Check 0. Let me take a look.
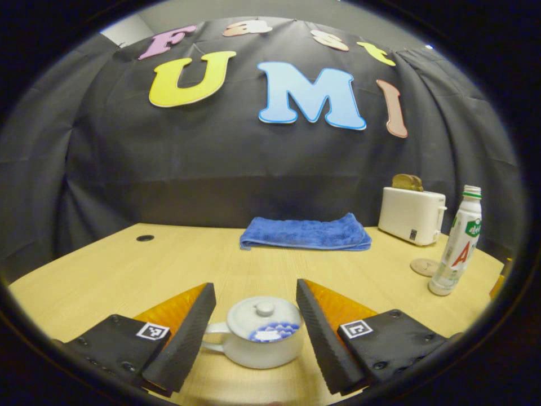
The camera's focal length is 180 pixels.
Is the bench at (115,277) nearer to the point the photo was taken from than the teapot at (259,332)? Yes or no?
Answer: no
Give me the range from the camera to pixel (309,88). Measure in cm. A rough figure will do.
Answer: about 53 centimetres
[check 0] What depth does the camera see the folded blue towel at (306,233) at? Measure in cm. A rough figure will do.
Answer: about 51 centimetres
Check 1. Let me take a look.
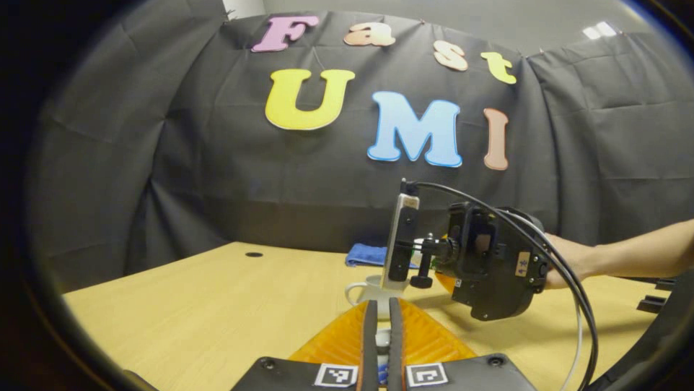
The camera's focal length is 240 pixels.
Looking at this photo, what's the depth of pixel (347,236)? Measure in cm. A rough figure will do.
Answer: about 87 centimetres
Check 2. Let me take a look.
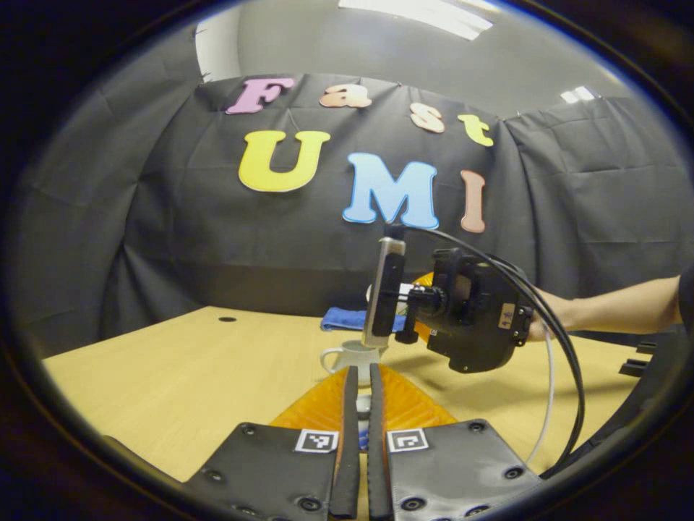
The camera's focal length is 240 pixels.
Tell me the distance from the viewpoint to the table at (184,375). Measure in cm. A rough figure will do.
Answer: about 27 centimetres
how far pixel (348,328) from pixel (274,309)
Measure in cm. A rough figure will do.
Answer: about 32 centimetres
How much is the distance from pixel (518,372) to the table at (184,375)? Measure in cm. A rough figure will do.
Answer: about 64 centimetres
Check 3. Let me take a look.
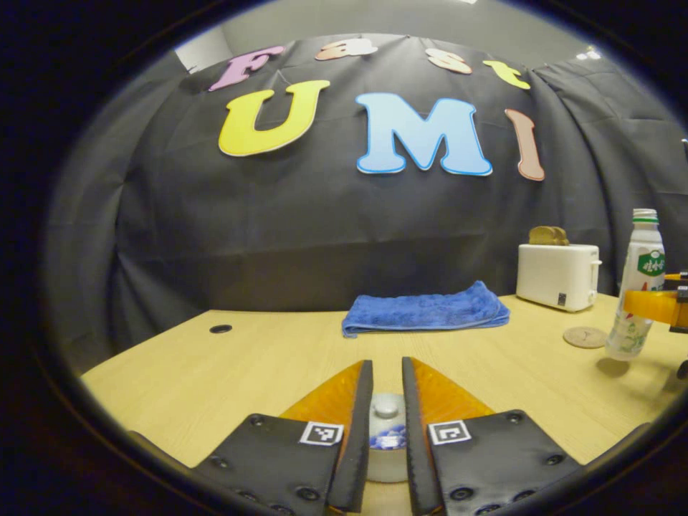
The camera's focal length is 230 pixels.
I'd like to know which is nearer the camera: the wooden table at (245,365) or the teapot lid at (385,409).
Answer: the teapot lid
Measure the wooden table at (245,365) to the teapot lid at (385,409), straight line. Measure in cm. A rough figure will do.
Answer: about 36 centimetres
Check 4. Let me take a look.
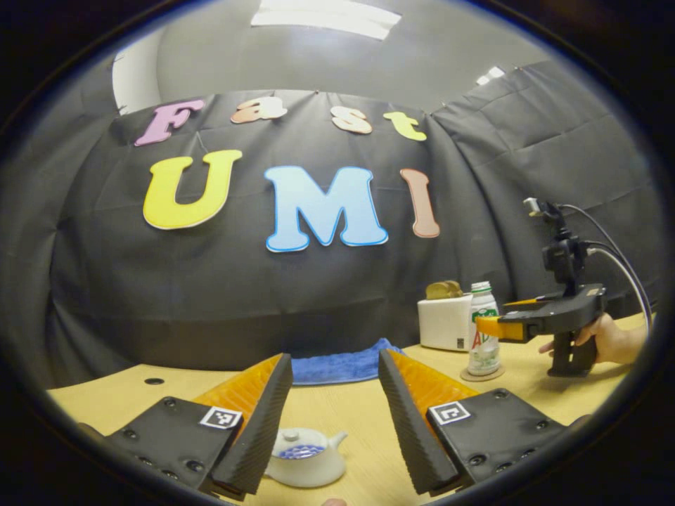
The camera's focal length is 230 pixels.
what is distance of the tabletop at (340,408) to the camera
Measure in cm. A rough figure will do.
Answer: about 32 centimetres
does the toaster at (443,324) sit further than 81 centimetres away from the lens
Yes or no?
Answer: no
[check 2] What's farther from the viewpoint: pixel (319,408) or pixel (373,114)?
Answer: pixel (373,114)
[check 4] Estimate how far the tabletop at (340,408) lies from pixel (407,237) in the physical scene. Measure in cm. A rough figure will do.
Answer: about 64 centimetres
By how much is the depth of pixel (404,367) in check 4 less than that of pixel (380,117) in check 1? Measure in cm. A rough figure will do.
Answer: 76 centimetres
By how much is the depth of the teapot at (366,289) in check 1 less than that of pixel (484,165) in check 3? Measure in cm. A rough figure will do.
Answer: 16 centimetres
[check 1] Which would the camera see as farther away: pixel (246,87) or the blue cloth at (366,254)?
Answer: pixel (246,87)
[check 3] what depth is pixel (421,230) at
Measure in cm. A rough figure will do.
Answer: about 56 centimetres
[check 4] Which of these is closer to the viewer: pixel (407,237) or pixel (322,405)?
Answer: pixel (322,405)
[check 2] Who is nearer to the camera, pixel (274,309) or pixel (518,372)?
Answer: pixel (518,372)
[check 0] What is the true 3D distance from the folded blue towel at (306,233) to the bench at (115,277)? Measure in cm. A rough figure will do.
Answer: about 51 centimetres
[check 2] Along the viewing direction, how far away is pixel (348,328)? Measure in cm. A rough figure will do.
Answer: about 71 centimetres
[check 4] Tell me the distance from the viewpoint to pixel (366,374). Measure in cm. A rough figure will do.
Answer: about 46 centimetres
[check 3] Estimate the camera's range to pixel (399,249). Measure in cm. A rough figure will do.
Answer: about 57 centimetres
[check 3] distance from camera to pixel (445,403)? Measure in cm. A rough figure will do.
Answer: about 6 centimetres
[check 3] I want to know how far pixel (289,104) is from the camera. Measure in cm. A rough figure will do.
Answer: about 56 centimetres
